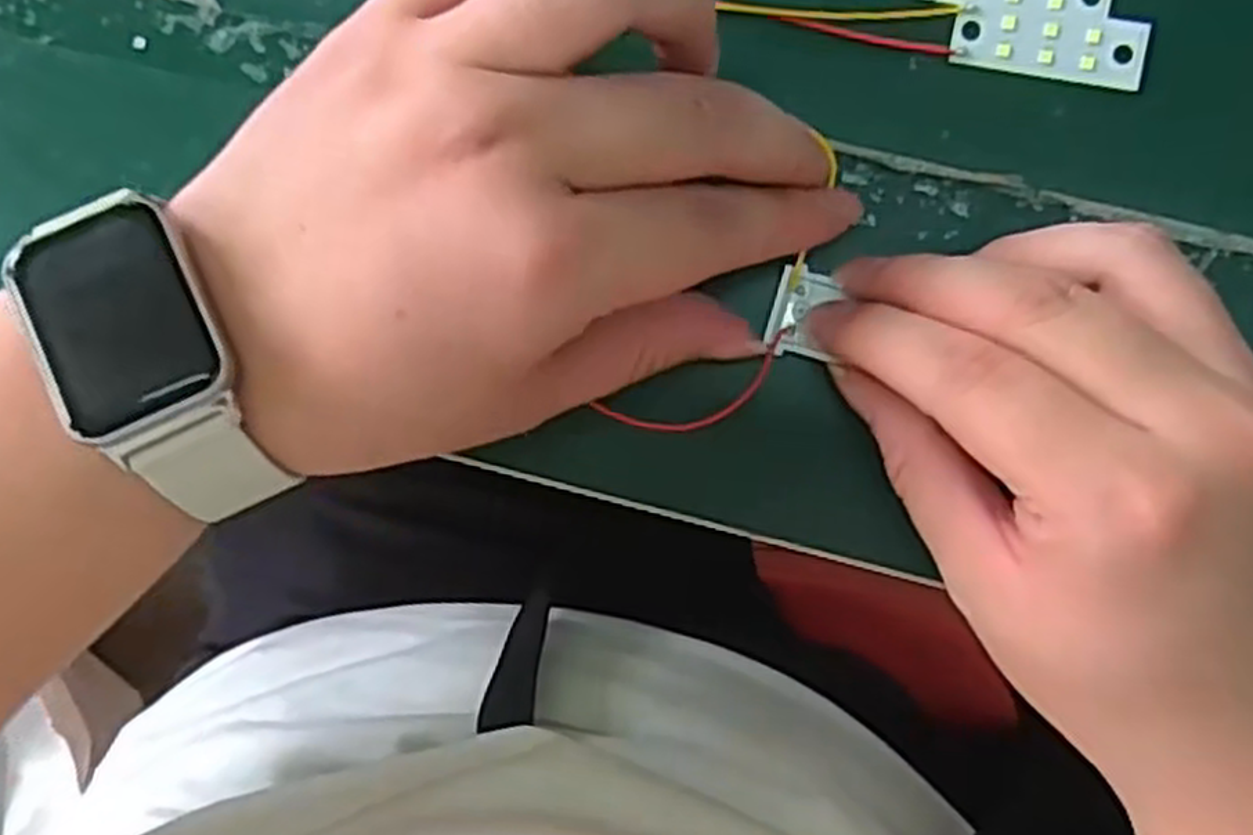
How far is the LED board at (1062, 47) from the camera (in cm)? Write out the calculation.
Endpoints: (952, 28), (1146, 58)
Physical size ~ 4.8 cm
Size in the image = sqrt((1146 - 952)**2 + (58 - 28)**2) = 196 px
Focal length ~ 1040 px
Distance = focal length * physical size / size in the image = 1040 * 4.8 / 196 = 25.5 cm
